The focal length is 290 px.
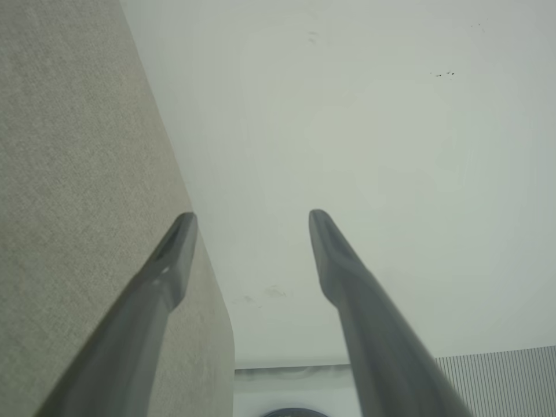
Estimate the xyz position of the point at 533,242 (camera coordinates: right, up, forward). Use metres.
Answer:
(0.788, -0.105, 0.882)

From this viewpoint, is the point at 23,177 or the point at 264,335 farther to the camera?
the point at 264,335

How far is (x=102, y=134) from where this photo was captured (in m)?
0.231

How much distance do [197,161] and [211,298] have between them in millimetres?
306

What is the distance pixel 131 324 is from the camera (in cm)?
6.4

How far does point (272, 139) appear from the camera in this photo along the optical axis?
0.620m

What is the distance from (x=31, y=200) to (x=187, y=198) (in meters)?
0.283

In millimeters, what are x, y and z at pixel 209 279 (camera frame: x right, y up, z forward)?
(-124, -128, 513)

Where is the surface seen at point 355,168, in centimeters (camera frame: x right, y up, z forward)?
(18.4, 9.6, 68.4)

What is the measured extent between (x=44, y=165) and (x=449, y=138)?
739 millimetres

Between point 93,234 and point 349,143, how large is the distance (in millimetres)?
555

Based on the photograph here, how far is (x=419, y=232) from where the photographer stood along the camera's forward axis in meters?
0.826

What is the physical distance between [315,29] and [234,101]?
20.0 centimetres

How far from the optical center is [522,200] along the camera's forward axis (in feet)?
2.557

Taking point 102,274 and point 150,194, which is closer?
point 102,274

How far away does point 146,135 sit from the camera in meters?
0.321

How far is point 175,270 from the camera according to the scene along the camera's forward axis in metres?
0.081

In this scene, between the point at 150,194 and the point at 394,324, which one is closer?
the point at 394,324

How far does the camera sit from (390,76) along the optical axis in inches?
22.32

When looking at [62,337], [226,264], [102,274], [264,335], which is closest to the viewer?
[62,337]

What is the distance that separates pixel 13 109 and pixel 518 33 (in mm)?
775

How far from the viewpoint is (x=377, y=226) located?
801mm

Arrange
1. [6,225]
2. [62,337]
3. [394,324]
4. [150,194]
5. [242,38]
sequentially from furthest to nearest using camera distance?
[242,38] > [150,194] > [62,337] > [6,225] > [394,324]
